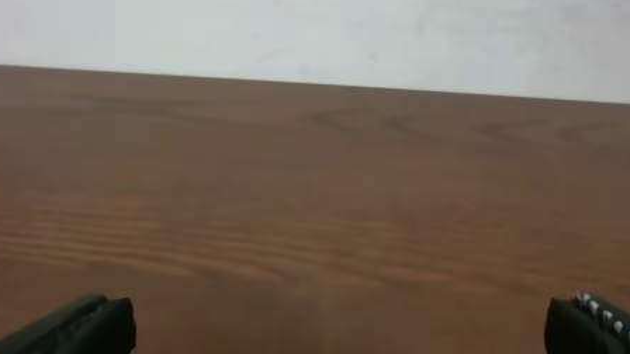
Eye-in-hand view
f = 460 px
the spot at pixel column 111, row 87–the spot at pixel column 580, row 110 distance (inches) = 24
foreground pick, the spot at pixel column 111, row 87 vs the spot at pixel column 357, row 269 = spot at pixel column 357, row 269
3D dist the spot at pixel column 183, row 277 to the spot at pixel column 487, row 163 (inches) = 12
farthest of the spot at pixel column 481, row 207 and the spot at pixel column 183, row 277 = spot at pixel column 481, row 207
